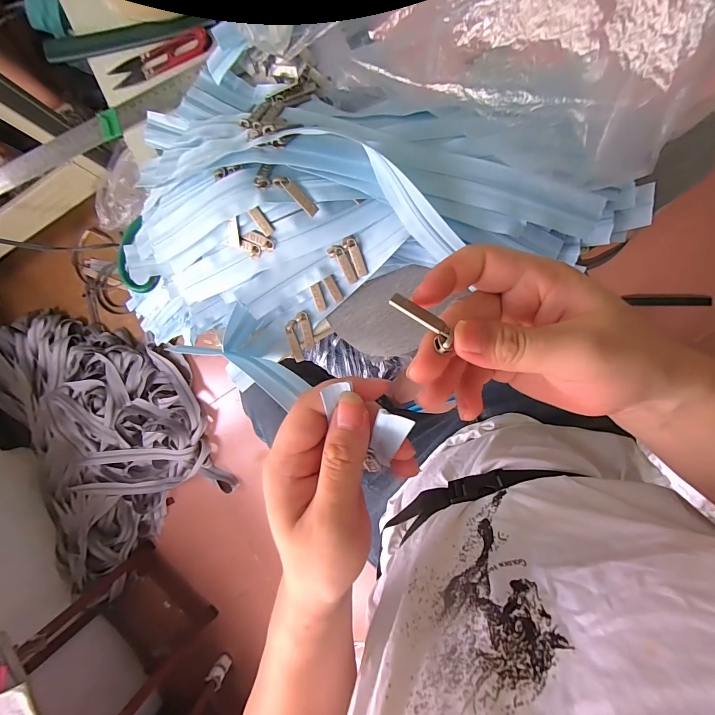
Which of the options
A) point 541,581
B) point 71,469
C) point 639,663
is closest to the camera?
point 639,663

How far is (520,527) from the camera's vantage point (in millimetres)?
279

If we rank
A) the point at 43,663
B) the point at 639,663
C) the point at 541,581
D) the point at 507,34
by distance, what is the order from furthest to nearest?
the point at 43,663
the point at 541,581
the point at 507,34
the point at 639,663

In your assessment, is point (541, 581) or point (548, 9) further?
point (541, 581)

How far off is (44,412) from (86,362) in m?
0.240

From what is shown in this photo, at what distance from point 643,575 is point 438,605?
129mm

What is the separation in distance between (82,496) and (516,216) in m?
1.450

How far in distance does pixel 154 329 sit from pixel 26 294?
2.626ft

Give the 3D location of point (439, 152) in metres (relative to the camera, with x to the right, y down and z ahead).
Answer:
(0.064, -0.161, 0.271)

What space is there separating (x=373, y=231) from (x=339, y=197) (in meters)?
0.039

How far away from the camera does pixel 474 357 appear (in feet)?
0.566

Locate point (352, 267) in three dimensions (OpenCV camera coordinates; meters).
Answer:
(-0.004, -0.083, 0.317)

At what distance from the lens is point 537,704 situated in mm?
172

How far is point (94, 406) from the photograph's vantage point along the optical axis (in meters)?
1.099

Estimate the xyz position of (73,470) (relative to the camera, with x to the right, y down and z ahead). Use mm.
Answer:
(-939, 373, 1146)

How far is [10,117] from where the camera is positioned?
753mm

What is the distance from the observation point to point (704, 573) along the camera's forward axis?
179mm

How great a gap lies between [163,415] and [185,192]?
0.985 m

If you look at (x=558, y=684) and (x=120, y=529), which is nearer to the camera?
(x=558, y=684)

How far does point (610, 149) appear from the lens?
0.232 m

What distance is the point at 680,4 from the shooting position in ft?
0.529

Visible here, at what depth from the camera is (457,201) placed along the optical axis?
27.6cm

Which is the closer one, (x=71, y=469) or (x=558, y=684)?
(x=558, y=684)
